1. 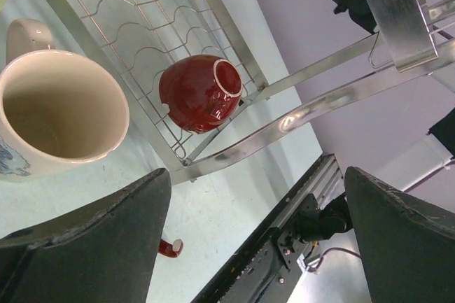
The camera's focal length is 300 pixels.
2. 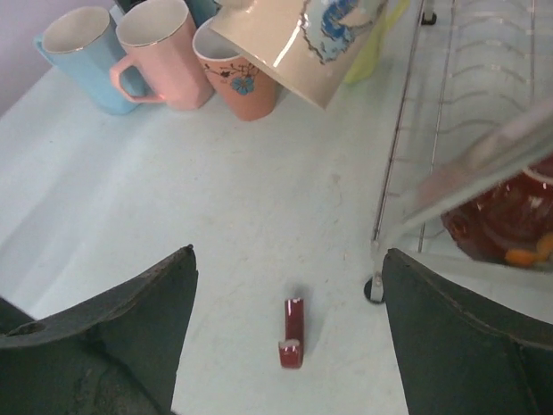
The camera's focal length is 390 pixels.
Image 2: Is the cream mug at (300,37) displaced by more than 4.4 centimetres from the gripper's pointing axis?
no
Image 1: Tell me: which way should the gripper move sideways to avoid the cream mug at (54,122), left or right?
right
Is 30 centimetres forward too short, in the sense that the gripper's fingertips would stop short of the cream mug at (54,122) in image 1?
no
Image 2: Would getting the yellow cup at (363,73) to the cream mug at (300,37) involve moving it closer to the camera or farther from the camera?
closer
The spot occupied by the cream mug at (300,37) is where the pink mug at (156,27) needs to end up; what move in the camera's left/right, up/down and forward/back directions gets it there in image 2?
15.7 centimetres to the right, then 10.6 centimetres down, then 20.4 centimetres back
